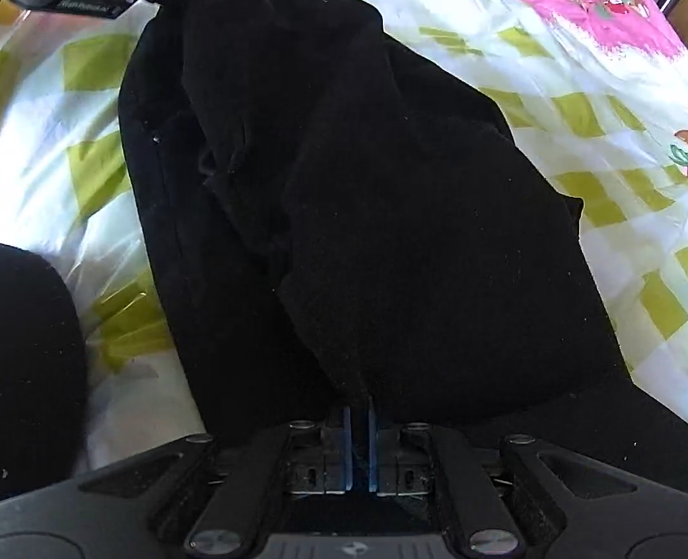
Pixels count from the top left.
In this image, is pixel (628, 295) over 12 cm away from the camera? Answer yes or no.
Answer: yes
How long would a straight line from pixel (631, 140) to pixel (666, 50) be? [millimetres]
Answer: 638 mm
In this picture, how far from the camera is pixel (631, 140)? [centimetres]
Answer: I'd estimate 44.5 cm.
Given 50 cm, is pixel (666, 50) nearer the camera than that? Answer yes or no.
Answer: no
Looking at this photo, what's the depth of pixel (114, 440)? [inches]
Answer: Its depth is about 7.0 in.
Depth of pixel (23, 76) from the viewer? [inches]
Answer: Depth: 9.7 in.
